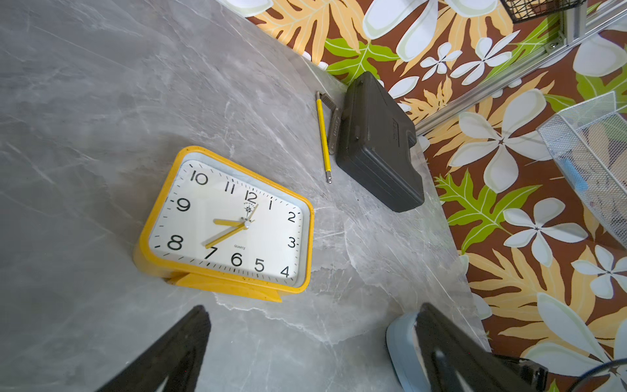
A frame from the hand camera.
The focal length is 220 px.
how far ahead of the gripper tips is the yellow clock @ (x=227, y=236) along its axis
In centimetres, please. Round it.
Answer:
9 cm
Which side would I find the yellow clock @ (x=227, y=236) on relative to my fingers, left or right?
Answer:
Left
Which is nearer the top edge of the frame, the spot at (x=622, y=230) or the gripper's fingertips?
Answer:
The spot at (x=622, y=230)
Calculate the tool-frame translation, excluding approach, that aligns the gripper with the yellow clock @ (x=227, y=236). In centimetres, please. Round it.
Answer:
Left by 7 cm / down by 3 cm
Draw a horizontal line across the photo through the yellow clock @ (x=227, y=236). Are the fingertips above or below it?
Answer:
Below
